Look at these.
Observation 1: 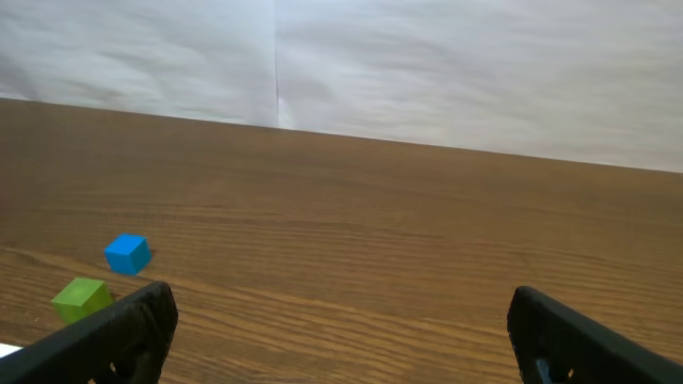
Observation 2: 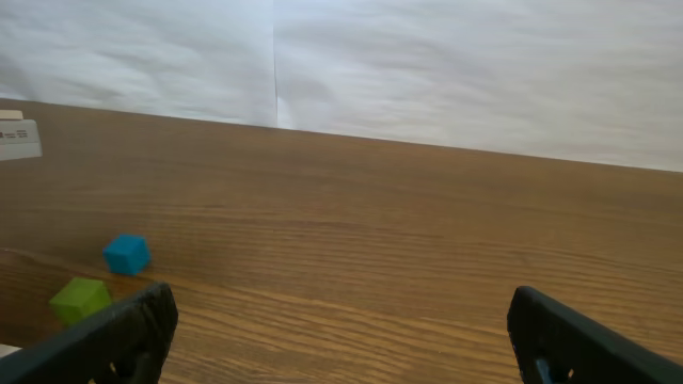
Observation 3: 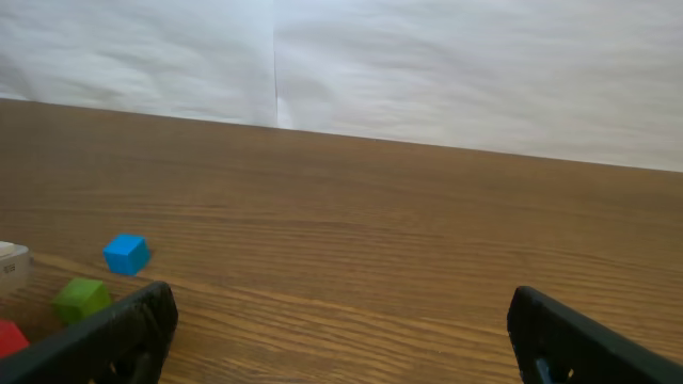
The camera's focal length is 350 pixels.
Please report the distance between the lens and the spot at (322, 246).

About 38.2 centimeters.

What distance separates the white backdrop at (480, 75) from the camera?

Close to 54.5 centimeters.

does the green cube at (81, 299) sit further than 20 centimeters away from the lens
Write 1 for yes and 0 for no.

1

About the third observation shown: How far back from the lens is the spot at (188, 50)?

I'd say 61.3 centimeters.

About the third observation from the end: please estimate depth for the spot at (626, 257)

I'd say 39.1 centimeters.

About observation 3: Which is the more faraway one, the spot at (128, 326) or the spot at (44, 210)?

The spot at (44, 210) lies farther out.

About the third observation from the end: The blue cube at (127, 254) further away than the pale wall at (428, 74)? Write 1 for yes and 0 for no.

0

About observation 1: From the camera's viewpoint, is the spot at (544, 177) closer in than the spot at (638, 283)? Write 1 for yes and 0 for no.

0

